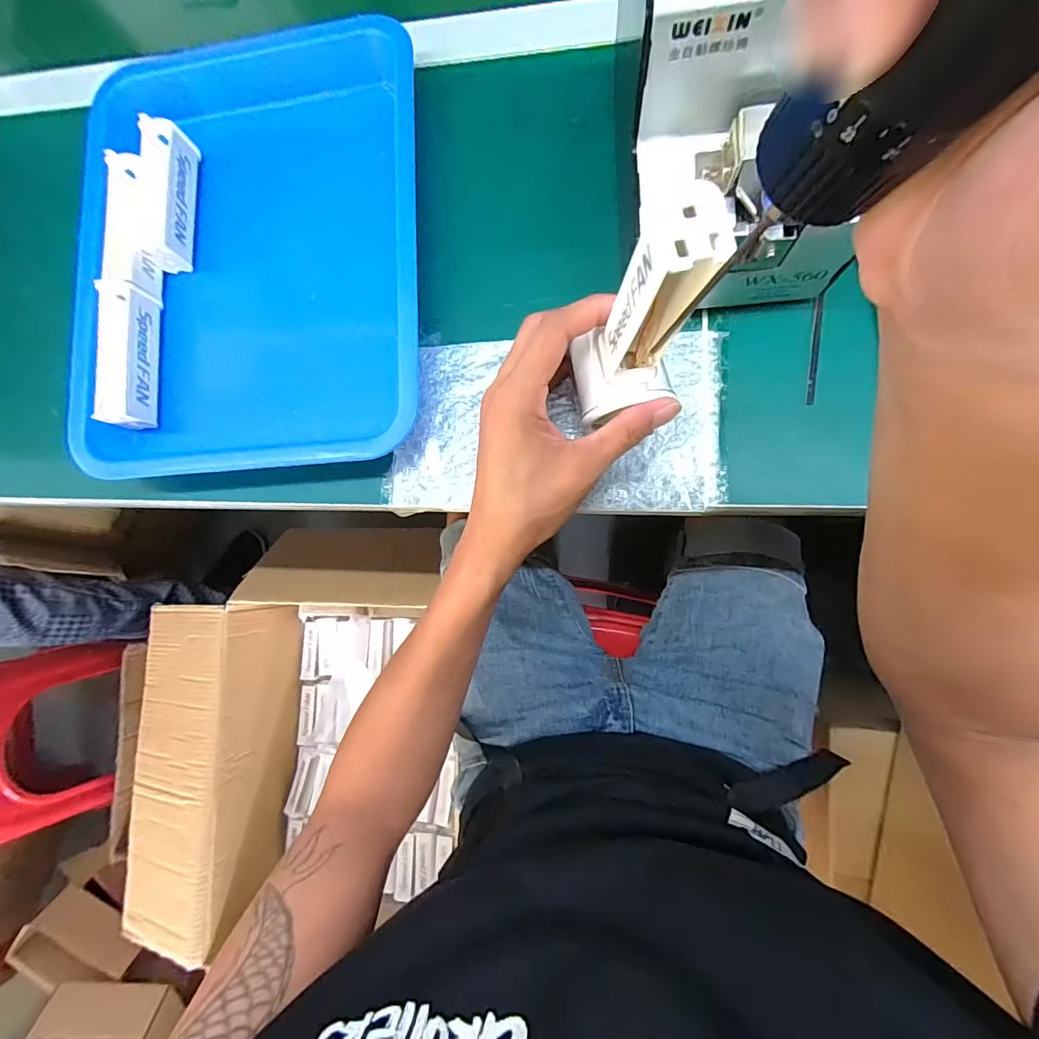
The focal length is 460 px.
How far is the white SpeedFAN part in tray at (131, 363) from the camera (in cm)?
34.8
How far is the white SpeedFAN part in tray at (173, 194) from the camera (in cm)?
36.0
